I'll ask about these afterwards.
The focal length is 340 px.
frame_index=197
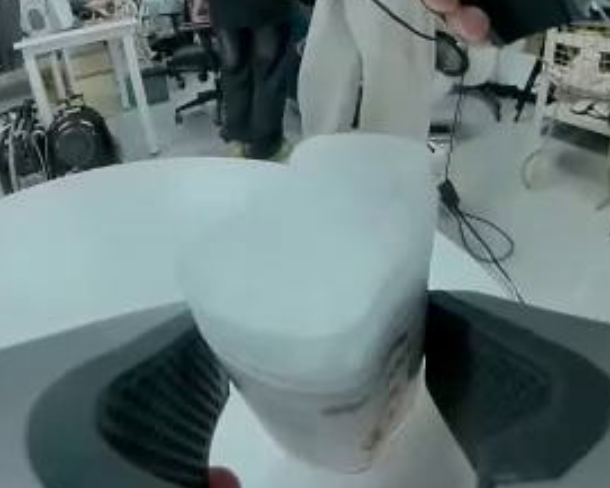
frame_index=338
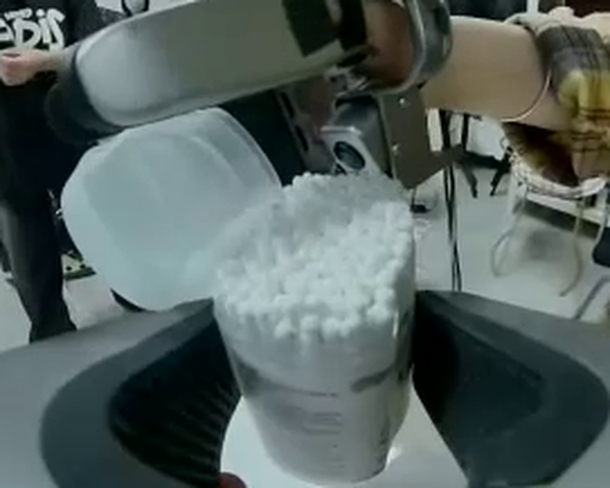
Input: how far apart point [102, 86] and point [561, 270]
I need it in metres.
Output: 1.91 m
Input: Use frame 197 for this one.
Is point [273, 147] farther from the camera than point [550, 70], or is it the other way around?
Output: point [273, 147]
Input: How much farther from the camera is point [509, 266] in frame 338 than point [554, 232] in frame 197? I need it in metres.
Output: 0.44 m
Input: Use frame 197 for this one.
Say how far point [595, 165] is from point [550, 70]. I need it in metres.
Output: 0.63 m
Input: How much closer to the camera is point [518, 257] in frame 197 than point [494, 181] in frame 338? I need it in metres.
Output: 1.19 m
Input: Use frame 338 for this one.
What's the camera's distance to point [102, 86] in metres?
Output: 0.08 m
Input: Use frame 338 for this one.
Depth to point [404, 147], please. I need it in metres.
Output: 0.15 m
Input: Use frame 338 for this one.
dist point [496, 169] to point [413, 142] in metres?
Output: 2.65 m
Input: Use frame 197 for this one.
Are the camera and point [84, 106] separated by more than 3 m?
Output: no
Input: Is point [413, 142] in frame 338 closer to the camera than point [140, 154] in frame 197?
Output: yes
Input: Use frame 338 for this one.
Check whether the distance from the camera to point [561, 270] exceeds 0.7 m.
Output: yes
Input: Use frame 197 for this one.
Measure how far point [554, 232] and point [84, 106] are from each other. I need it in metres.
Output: 2.11 m
